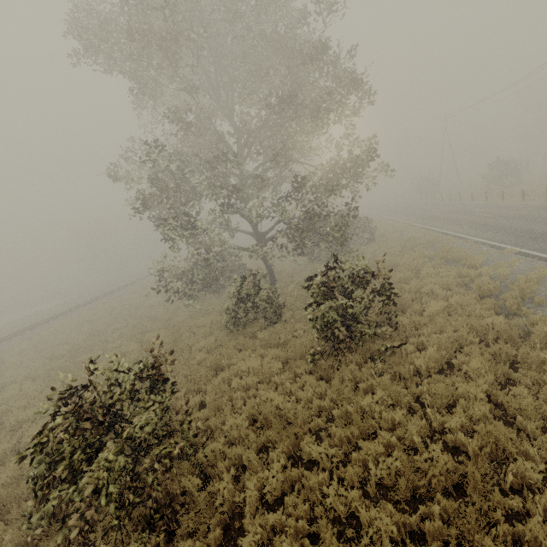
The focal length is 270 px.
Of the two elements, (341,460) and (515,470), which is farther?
(341,460)

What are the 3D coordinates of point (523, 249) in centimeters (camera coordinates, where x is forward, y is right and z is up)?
(1257, 1149, 112)

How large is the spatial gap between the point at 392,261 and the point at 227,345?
1039cm

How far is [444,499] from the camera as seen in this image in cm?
412

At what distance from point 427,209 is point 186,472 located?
34.3 metres

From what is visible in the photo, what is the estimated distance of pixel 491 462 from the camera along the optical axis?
4715 millimetres

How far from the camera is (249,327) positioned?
12.8 m

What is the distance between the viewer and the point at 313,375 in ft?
26.7

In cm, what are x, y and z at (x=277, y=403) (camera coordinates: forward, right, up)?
(741, 10, -353)

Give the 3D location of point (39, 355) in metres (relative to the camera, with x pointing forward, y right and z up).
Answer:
(18.31, -15.65, -5.47)

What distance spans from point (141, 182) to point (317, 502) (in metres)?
14.4

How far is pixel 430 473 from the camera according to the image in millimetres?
4254

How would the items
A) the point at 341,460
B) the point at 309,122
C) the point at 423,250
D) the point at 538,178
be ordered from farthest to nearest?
1. the point at 538,178
2. the point at 423,250
3. the point at 309,122
4. the point at 341,460

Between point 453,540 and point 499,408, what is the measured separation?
10.1 ft

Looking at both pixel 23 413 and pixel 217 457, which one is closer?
pixel 217 457

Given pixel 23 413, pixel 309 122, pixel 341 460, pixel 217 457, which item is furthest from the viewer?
pixel 309 122

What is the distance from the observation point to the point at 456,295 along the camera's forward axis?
10336 millimetres

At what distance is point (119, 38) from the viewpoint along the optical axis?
10.9 metres

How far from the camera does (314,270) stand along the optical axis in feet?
62.7

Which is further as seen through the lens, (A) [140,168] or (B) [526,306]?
(A) [140,168]
